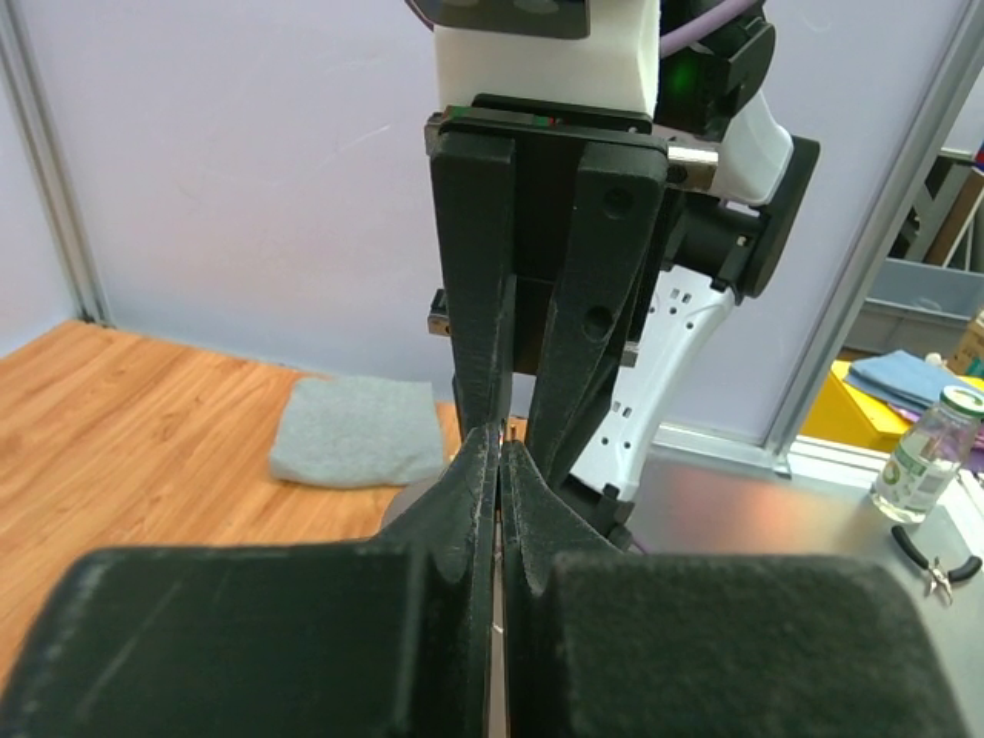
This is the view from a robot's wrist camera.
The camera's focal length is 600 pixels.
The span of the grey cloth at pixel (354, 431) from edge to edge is nineteen centimetres.
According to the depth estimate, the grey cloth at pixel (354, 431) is seventy-one centimetres from the camera.
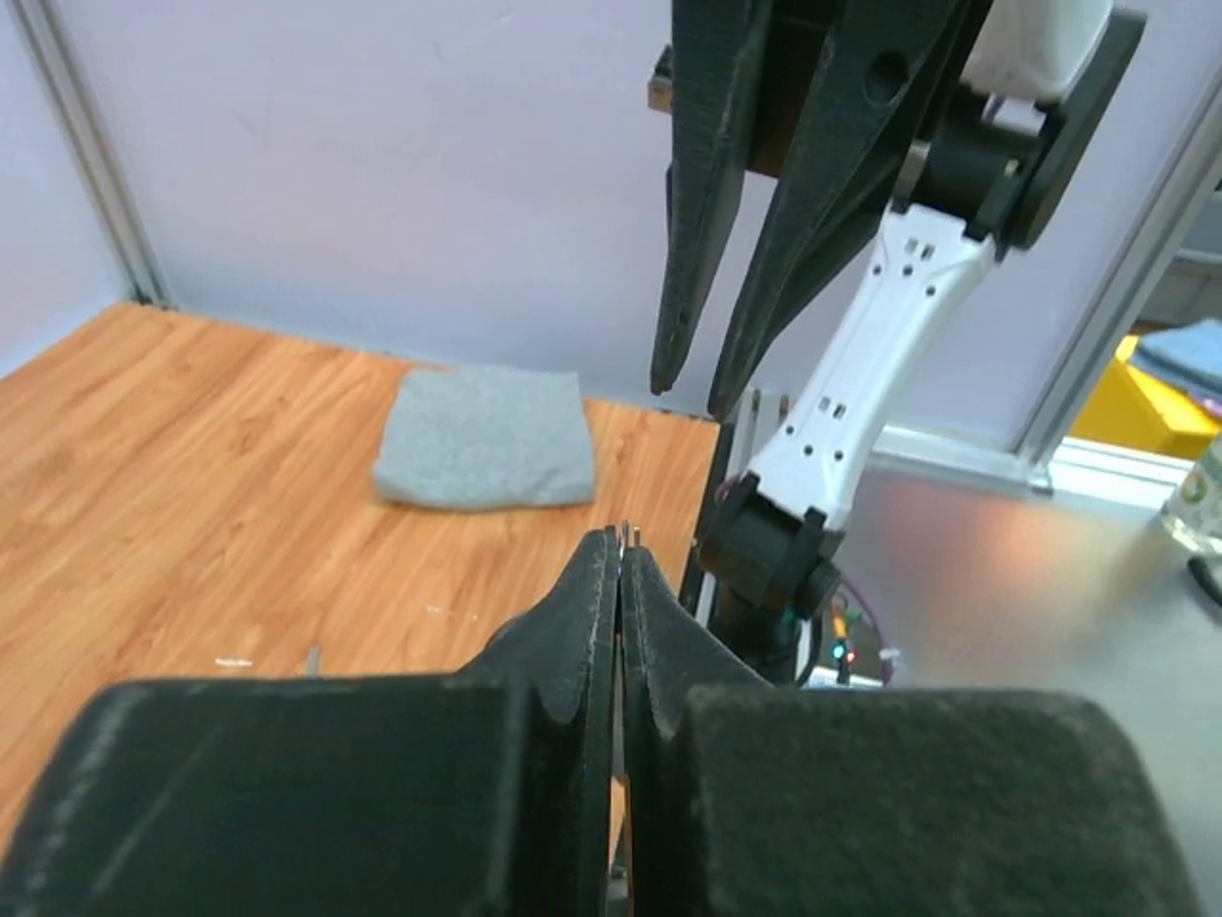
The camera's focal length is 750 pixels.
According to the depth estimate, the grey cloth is sixty-nine centimetres from the camera.
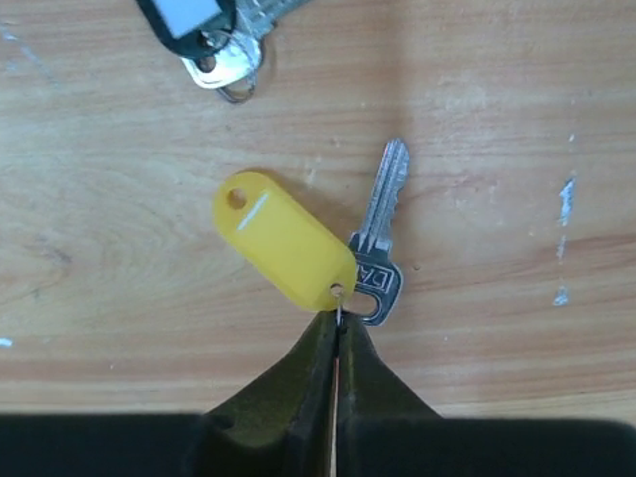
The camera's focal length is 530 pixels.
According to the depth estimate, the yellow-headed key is fifteen centimetres from the camera.
